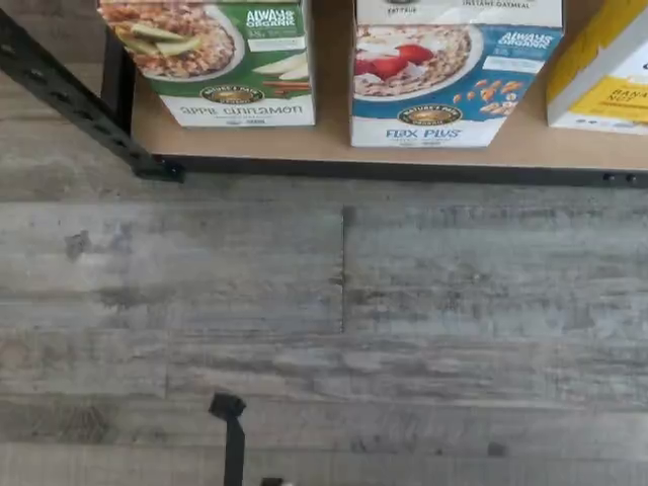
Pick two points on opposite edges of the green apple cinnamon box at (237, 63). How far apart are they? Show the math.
Real size ≈ 12.7 cm
Opposite edges: (135, 63), (313, 63)
Apparent size = 313 − 135 = 178 px
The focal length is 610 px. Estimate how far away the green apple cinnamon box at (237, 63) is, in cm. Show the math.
Depth = focal length × real size ÷ apparent size = 610 × 12.7 ÷ 178 = 43.5 cm
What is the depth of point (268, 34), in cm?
39.5
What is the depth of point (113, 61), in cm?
52.7
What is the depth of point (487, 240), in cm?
63.0
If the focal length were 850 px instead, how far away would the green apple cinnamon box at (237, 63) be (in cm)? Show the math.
Depth = focal length × real size ÷ apparent size = 850 × 12.7 ÷ 178 = 60.6 cm
